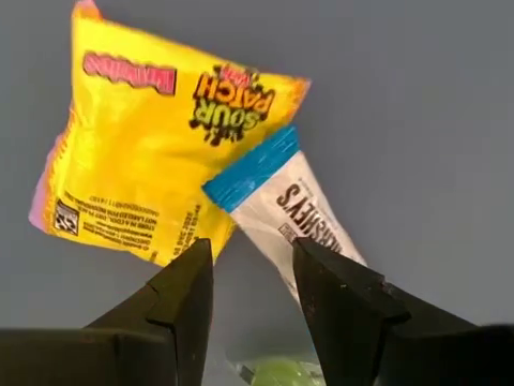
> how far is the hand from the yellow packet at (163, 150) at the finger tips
Approx. 0.043 m.
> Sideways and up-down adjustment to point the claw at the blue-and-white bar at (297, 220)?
0.014 m to the right; 0.011 m up.
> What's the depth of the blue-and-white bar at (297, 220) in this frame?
Approx. 0.109 m.
